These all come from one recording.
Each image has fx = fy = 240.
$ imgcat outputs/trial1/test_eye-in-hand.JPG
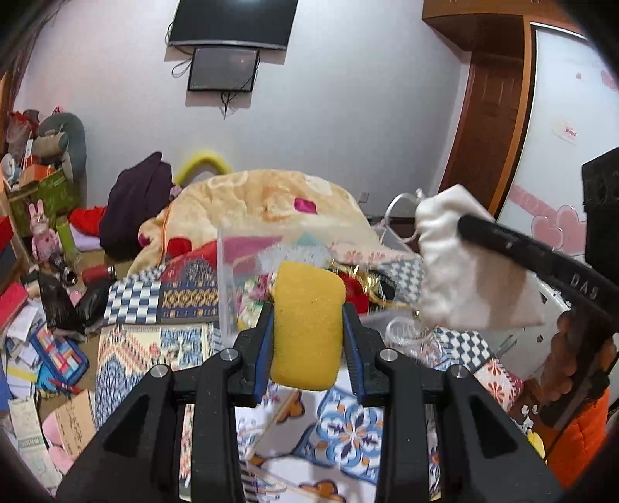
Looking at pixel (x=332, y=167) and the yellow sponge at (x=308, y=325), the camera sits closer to the yellow sponge at (x=308, y=325).
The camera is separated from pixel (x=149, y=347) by 20.5 centimeters.
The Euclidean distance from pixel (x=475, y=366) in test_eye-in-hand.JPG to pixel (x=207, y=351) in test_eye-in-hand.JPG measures 35.1 centimeters.
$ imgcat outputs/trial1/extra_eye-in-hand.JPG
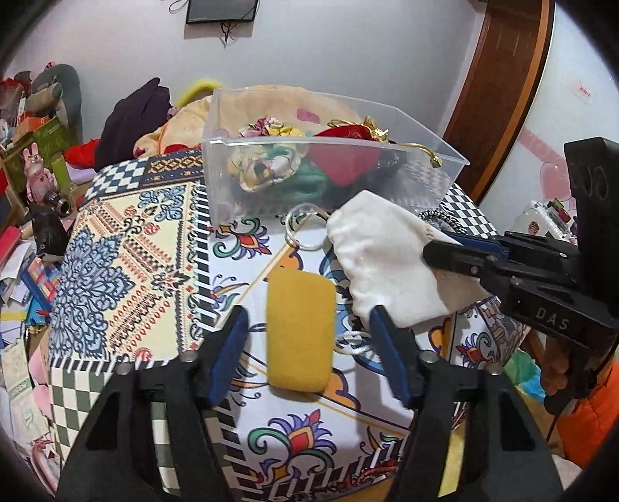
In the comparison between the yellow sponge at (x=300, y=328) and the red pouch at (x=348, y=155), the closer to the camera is the yellow sponge.
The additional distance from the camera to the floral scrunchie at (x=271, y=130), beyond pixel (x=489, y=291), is 9.9 centimeters.
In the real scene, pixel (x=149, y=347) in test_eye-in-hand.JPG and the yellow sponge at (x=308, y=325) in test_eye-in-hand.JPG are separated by 21.7 centimeters, point to point.
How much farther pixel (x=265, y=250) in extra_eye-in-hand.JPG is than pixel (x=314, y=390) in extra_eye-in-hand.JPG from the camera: 7.3 centimeters.
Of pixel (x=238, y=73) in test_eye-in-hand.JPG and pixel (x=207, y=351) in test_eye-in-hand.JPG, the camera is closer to pixel (x=207, y=351) in test_eye-in-hand.JPG.
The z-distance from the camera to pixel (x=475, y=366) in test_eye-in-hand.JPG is 24.9 centimeters.
